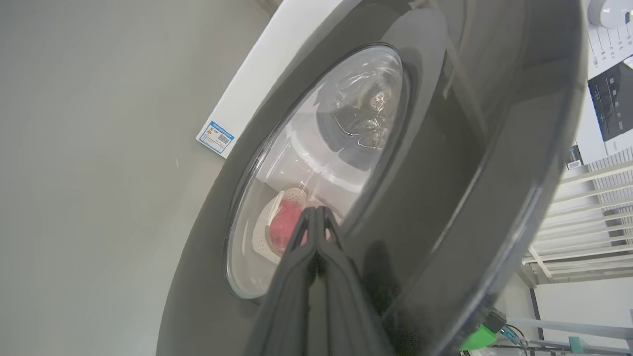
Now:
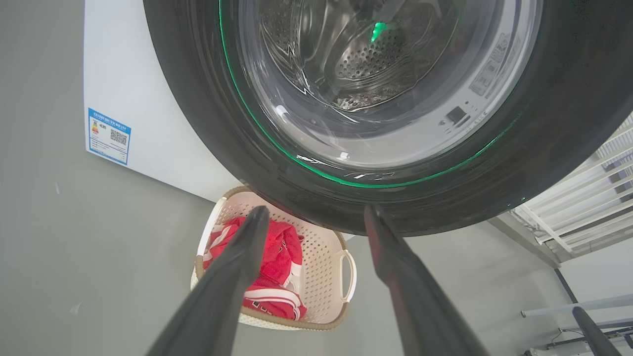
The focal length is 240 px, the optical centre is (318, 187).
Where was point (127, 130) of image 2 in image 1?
[232, 138]
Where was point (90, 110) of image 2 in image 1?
[212, 121]
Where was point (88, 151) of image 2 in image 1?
[197, 140]
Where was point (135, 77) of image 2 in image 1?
[251, 115]
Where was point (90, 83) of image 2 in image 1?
[219, 110]
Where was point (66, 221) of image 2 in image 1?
[184, 187]
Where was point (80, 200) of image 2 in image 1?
[191, 174]
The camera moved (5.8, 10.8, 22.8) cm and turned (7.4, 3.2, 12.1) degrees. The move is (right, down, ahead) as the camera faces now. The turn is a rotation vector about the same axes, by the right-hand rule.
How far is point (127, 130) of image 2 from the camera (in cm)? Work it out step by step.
Match in image 1: (232, 138)
Lens distortion: too large to triangulate
Depth ≈ 42.4 cm
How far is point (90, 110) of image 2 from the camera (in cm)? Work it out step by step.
Match in image 1: (212, 121)
Lens distortion: too large to triangulate
Depth ≈ 39.4 cm
